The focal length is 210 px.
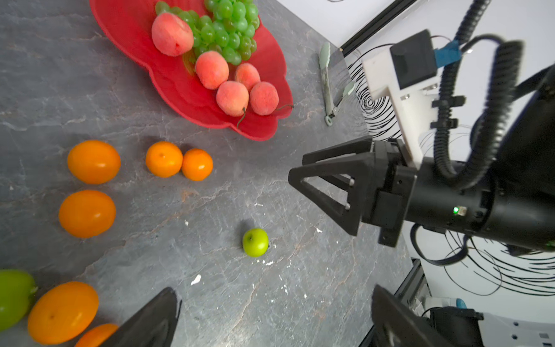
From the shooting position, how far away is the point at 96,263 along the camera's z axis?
0.162m

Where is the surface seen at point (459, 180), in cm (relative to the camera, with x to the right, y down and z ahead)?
(11.7, 0.4, 13.7)

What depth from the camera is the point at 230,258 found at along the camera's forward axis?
240 millimetres

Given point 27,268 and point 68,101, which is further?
point 68,101

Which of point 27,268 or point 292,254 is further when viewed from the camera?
point 292,254

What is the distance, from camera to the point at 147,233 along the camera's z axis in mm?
191

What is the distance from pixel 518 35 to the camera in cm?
51.9

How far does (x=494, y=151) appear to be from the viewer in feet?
0.373

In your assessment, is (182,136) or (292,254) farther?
(292,254)

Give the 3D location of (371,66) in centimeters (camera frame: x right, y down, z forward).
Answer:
(7.4, -7.8, 16.6)

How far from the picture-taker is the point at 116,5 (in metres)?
0.198

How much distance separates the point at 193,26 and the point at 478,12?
28.5 centimetres

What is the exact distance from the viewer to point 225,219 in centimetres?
25.0

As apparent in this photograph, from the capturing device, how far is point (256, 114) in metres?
0.305

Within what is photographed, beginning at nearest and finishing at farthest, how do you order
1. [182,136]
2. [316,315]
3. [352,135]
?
[182,136] < [316,315] < [352,135]

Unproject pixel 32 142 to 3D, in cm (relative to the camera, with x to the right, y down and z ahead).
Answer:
(-18.8, -2.2, 15.8)

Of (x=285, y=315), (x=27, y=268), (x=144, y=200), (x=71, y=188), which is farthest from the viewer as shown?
(x=285, y=315)

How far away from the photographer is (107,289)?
0.531 ft

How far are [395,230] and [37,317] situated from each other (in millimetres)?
241

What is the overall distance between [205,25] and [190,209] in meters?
0.222

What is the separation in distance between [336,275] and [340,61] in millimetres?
634

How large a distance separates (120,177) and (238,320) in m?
0.182

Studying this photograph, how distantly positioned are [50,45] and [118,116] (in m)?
0.073
